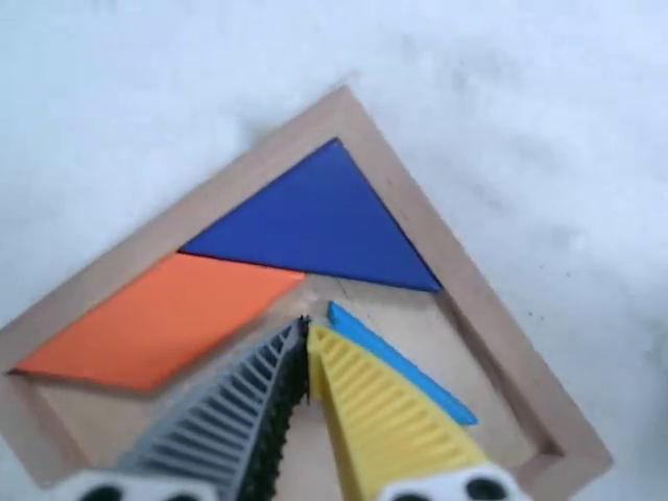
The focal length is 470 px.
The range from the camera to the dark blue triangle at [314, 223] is 4.8 inches.
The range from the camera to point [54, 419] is 5.0 inches.
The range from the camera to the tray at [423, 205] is 4.9 inches.
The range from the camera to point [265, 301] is 4.9 inches.
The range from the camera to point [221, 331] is 4.9 inches.
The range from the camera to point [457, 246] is 4.9 inches.
